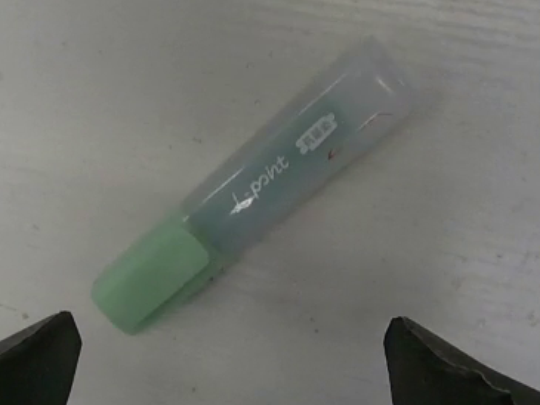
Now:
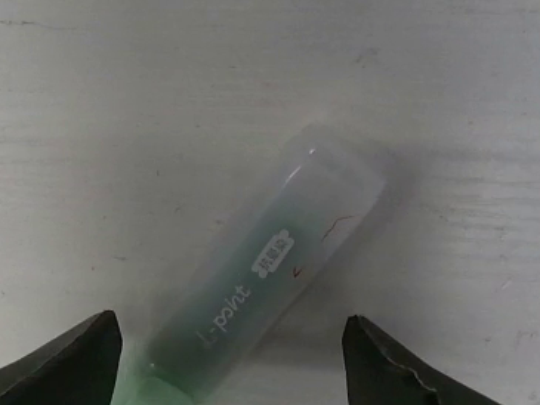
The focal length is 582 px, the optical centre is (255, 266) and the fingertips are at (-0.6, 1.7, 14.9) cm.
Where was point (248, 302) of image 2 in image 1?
[285, 174]
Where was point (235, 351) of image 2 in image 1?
[268, 223]
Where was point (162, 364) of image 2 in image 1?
[192, 219]
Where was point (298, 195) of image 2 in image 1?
[346, 90]
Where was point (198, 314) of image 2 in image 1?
[236, 178]
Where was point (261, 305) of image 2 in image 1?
[296, 180]
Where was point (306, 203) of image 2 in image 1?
[353, 95]
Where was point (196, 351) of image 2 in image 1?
[227, 211]
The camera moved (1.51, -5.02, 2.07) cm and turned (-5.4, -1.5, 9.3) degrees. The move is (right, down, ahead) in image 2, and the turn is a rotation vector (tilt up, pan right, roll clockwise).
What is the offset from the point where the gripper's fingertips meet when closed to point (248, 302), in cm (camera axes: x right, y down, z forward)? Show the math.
In image 1: (285, 174)
Lens distortion: small
Corrected for the turn = (285, 174) rotated by (5.4, 1.5, -9.3) degrees = (281, 112)
Shift in y = 112 - 302 = -190 px
Pixels from centre = 112 - 266 = -154 px
Depth = (focal length · move down - pixels from centre · move ahead) / shift = (582 · (-5.02) - (-154) · 2.07) / (-190) = (-2921.64 - (-318.78)) / (-190) = -2602.86 / (-190) = 13.7 cm
Right of the camera = (x - centre x) · depth / focal length = (248 - 255) · 13.7 / 582 = -0.2 cm
Down from the camera = (y - centre y) · depth / focal length = (302 - 266) · 13.7 / 582 = 0.8 cm
From the fingertips = (right, down, depth) - fingertips = (-0.2, 0.8, 13.7) - (-0.6, 1.7, 14.9) = (0.4, -0.9, -1.2) cm
Between the fingers? maybe
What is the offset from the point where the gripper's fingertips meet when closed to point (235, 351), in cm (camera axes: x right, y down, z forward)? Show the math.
In image 1: (268, 223)
Lens distortion: small
Corrected for the turn = (268, 223) rotated by (5.4, 1.5, -9.3) degrees = (272, 165)
Shift in y = 165 - 351 = -186 px
Pixels from centre = 165 - 266 = -101 px
Depth = (focal length · move down - pixels from centre · move ahead) / shift = (582 · (-5.02) - (-101) · 2.07) / (-186) = (-2921.64 - (-209.07)) / (-186) = -2712.57 / (-186) = 14.6 cm
Right of the camera = (x - centre x) · depth / focal length = (235 - 255) · 14.6 / 582 = -0.5 cm
Down from the camera = (y - centre y) · depth / focal length = (351 - 266) · 14.6 / 582 = 2.1 cm
From the fingertips = (right, down, depth) - fingertips = (-0.5, 2.1, 14.6) - (-0.6, 1.7, 14.9) = (0.1, 0.4, -0.3) cm
Between the fingers? yes
